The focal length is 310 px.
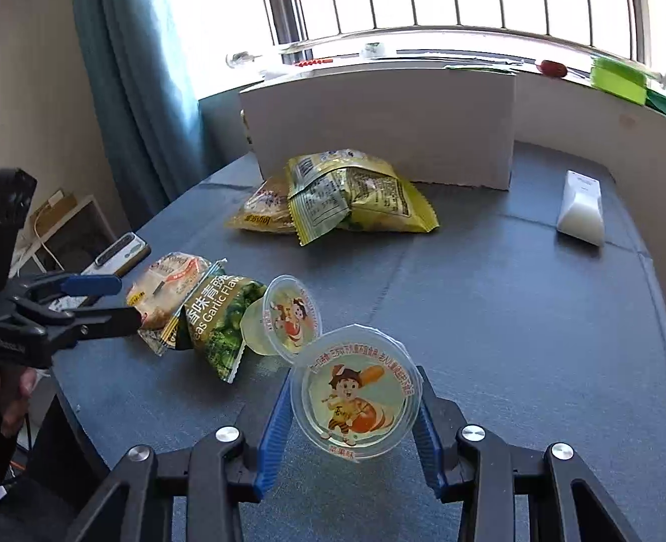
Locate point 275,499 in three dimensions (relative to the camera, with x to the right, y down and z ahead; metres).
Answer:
(-0.027, 0.099, 0.106)

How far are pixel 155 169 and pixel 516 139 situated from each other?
77.9 centimetres

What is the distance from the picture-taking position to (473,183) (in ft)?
0.908

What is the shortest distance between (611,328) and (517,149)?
321mm

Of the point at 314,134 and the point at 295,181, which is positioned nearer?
the point at 295,181

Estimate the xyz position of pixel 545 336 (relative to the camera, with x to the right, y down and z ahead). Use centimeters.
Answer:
(12.0, 3.5, 14.2)

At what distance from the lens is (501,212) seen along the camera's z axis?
240mm

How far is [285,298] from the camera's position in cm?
15.3

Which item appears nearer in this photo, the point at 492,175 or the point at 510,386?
the point at 510,386

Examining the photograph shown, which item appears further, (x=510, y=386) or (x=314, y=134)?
(x=314, y=134)

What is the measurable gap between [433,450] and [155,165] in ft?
2.686

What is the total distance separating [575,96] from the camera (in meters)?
0.288

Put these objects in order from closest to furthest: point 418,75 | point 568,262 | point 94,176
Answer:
point 568,262
point 418,75
point 94,176

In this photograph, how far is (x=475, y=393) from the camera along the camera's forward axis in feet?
0.422

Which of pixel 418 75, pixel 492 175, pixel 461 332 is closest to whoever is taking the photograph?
pixel 461 332

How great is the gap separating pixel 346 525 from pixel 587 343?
0.160m

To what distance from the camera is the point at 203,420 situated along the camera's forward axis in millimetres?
142

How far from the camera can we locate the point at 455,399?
129mm

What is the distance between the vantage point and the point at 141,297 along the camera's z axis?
20.7 cm

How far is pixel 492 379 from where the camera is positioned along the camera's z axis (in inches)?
5.19

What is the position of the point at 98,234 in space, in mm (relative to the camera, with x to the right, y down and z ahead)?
(-776, -137, 802)

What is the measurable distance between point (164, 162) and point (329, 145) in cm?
55.5
